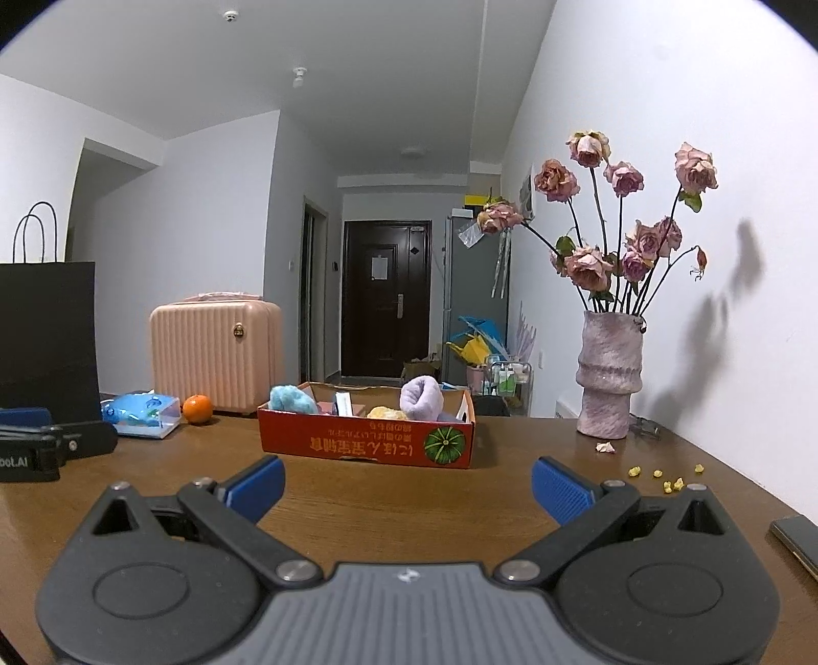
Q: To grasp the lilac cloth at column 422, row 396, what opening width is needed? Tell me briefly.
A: About 67 millimeters across.
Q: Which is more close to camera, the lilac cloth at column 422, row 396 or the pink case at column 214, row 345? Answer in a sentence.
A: The closer one is the lilac cloth.
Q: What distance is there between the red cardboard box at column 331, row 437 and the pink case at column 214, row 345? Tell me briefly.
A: Roughly 361 millimeters in a straight line.
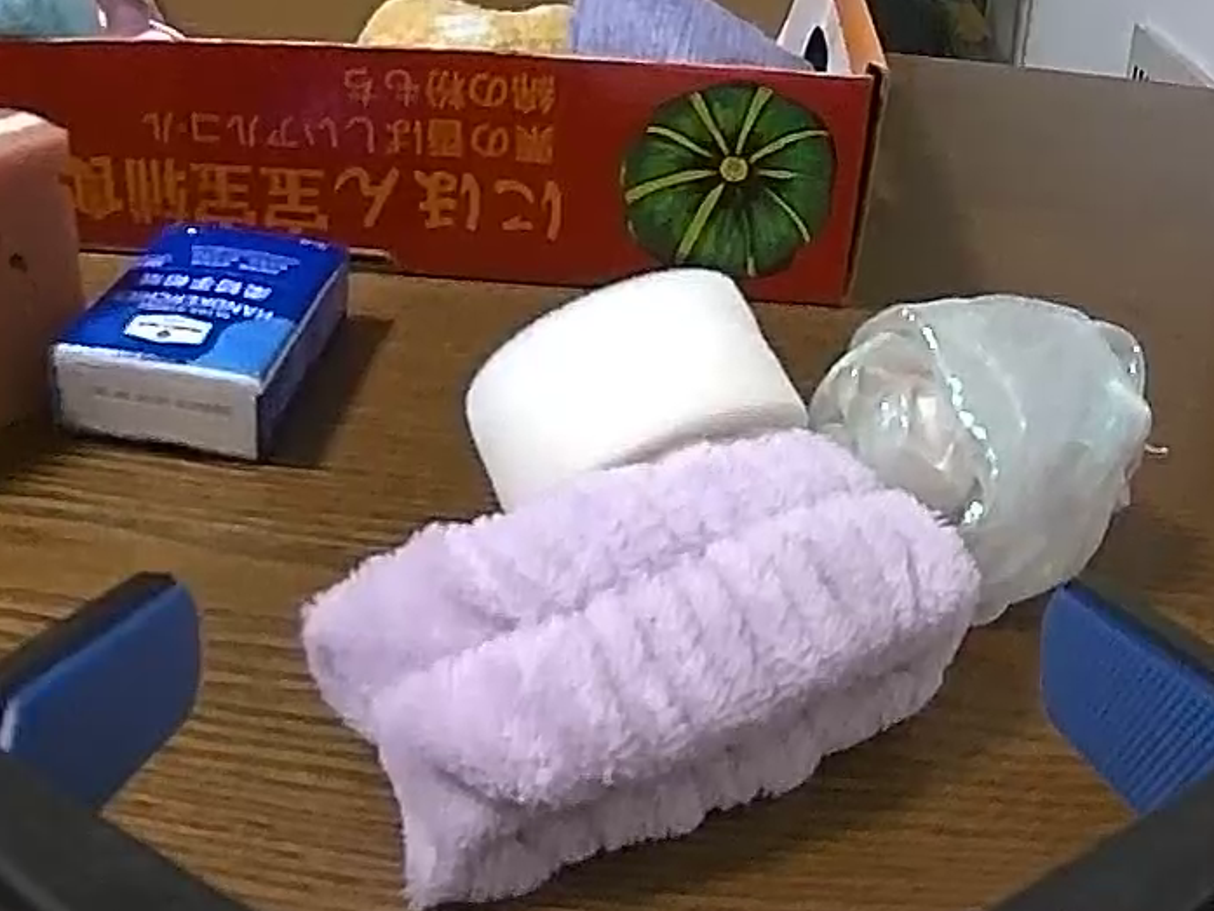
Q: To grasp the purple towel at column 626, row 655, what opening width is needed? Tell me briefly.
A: About 56 millimeters across.
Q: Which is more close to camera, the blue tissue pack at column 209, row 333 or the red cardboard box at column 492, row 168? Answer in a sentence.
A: The closer one is the blue tissue pack.
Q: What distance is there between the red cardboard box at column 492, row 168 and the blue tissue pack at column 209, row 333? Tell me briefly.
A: Roughly 102 millimeters in a straight line.
